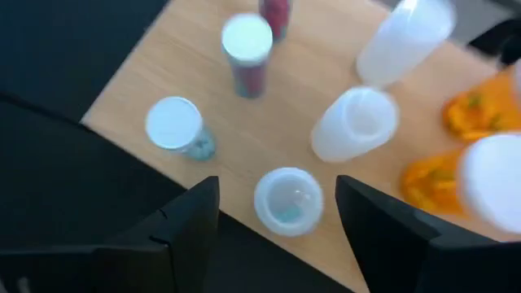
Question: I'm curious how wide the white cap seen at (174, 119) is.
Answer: Just about 1.0 inches.

